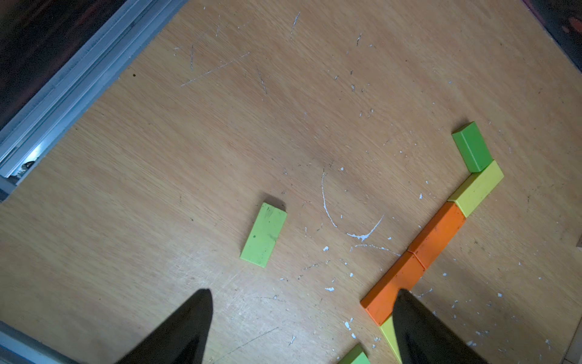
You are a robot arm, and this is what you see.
What's the sideways correction so the jaws line up with the yellow block at pixel (482, 181)? 26.2 centimetres to the right
How far is the fingertip position from the small green block at pixel (267, 226)? 13.3 centimetres
Tell me whether the jaws would still fall short of the yellow block at pixel (482, 181) once pushed 50 centimetres along their axis. no
